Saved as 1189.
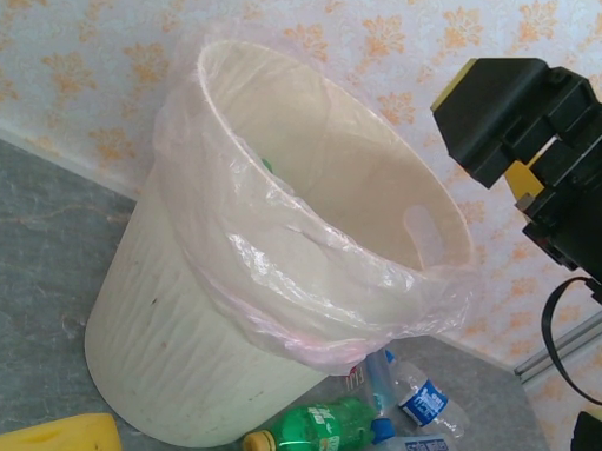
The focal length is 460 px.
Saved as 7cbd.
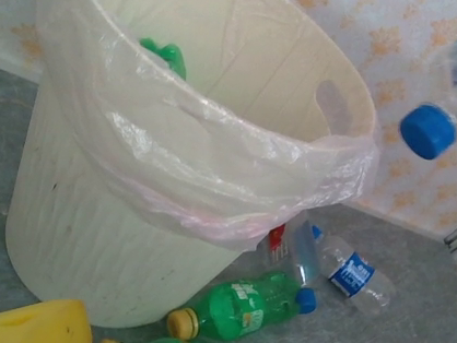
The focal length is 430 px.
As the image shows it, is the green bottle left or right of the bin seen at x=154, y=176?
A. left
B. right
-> B
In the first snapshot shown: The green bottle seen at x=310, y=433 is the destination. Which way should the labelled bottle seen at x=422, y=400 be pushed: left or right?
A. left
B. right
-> A
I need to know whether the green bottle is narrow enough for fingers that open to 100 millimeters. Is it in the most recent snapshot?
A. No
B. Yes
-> B
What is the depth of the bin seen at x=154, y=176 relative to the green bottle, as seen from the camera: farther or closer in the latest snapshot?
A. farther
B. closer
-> B
